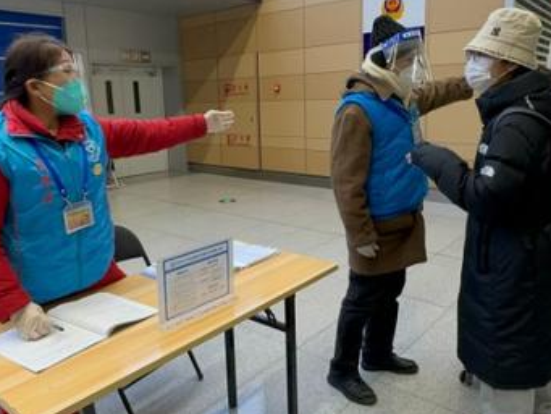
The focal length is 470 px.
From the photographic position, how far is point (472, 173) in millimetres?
1431

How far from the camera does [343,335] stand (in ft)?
6.56

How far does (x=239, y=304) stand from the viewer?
1.37 metres

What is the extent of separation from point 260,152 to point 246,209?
6.52ft

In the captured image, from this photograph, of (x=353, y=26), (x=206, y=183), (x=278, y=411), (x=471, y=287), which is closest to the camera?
(x=471, y=287)

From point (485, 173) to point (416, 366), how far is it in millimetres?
1217

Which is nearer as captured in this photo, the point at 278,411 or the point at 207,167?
the point at 278,411

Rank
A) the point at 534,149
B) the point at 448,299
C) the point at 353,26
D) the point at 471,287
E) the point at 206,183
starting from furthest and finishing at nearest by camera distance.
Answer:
the point at 206,183, the point at 353,26, the point at 448,299, the point at 471,287, the point at 534,149

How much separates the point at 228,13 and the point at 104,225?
249 inches

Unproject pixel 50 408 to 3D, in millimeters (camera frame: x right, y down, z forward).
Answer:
(-423, 377, 911)

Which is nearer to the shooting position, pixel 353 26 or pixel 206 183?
pixel 353 26

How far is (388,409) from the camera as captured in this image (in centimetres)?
197

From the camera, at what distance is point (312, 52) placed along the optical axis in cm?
621

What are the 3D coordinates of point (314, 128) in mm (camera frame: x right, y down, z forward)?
(544, -1100, 6471)

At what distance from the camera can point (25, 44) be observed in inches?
50.5

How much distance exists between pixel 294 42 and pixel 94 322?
5.82 m

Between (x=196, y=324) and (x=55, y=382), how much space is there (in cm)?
36

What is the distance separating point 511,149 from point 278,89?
569 cm

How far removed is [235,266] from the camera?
1619mm

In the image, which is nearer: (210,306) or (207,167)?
(210,306)

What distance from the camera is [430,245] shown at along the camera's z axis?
398 cm

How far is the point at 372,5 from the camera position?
18.0 feet

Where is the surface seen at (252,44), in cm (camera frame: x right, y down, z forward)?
(-33, -243, 687)
